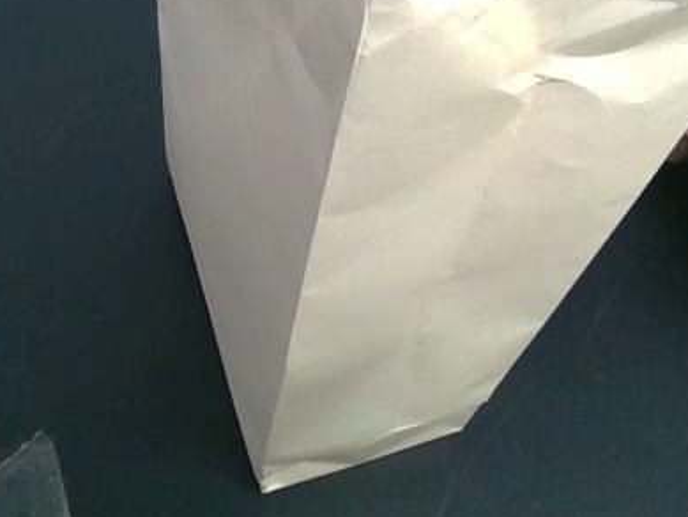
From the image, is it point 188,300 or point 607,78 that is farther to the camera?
point 188,300

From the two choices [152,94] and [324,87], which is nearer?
[324,87]

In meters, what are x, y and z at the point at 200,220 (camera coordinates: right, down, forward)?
(-0.070, -0.019, 0.343)

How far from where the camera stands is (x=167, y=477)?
0.327 metres

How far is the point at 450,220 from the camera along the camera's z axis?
0.191m

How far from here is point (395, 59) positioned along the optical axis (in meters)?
0.134

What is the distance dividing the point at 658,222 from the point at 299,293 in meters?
0.368

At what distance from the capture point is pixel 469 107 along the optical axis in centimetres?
15.5

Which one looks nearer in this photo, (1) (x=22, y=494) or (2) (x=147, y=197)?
(1) (x=22, y=494)

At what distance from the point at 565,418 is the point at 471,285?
186mm

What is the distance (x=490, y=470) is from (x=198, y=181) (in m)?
0.204

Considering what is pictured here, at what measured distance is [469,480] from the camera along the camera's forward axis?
34.8 centimetres

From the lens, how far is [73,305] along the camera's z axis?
369mm

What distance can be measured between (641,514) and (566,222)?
8.53 inches

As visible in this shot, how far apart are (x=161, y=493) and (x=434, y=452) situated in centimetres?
13.4

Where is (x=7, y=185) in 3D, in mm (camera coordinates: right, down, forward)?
(-193, -42, 406)

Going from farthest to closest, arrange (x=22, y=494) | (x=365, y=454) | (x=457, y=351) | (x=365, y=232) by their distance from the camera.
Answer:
(x=365, y=454), (x=457, y=351), (x=365, y=232), (x=22, y=494)

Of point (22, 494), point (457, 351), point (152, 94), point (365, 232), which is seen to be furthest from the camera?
point (152, 94)

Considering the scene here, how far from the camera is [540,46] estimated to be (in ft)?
0.486

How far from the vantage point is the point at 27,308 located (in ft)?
1.195

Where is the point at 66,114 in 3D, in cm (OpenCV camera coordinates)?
(-17.5, -9.1, 44.4)

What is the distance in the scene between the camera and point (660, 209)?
48.3 centimetres

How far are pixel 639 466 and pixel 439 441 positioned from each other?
0.112 meters
